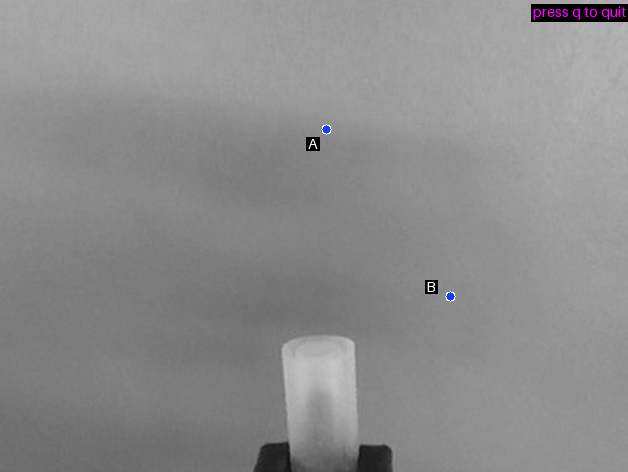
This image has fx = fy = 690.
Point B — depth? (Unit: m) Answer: 0.355
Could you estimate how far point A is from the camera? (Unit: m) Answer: 0.353
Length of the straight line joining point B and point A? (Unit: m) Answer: 0.108
